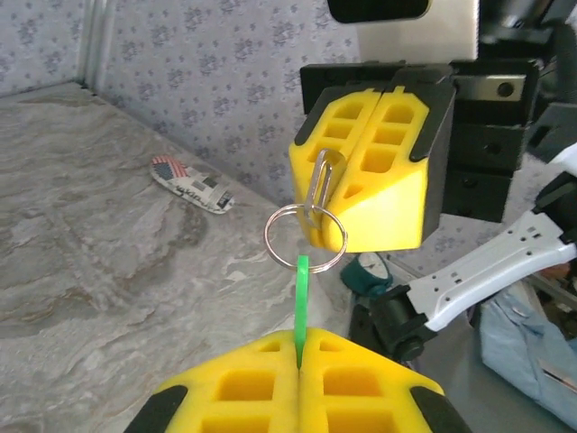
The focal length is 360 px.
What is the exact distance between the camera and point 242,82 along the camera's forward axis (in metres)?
0.733

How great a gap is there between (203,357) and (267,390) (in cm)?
42.0

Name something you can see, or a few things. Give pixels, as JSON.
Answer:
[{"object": "silver keyring", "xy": [305, 236]}]

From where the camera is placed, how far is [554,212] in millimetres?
419

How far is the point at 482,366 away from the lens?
2.292 ft

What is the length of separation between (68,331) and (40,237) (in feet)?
0.479

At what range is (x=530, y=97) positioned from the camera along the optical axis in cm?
13.9

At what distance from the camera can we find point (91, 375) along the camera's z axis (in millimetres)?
379

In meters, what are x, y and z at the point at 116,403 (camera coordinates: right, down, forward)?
(-0.187, 0.198, 0.371)

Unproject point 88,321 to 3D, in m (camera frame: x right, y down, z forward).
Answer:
(-0.243, 0.124, 0.418)

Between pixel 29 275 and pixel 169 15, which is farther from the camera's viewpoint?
pixel 169 15

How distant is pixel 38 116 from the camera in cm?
62.5

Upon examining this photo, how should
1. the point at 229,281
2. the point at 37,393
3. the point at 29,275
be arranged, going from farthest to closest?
the point at 229,281, the point at 29,275, the point at 37,393

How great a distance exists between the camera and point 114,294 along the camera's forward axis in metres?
0.456

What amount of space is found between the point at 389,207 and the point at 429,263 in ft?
2.508

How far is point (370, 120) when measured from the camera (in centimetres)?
12.8

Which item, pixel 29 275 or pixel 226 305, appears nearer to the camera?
pixel 29 275

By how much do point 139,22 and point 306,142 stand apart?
2.531 ft
